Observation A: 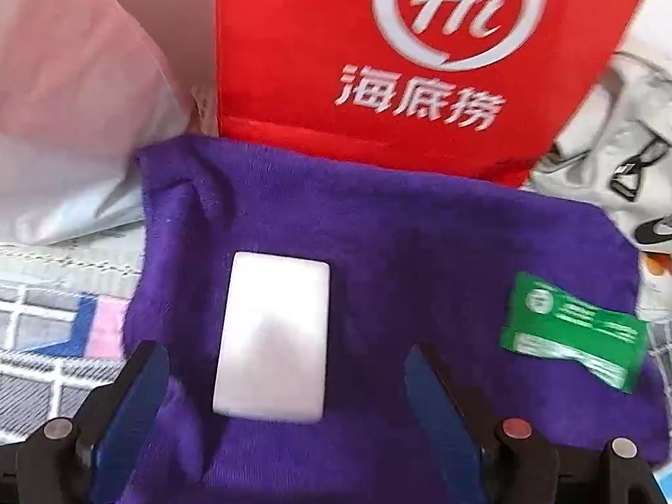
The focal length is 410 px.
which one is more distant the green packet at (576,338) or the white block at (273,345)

It's the green packet.

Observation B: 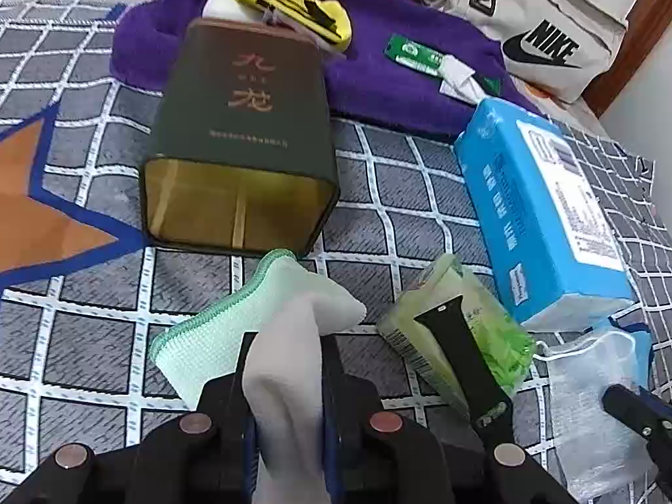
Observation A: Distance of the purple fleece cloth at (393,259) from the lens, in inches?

It's 9.9 in away.

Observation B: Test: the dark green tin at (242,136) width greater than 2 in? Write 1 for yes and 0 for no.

1

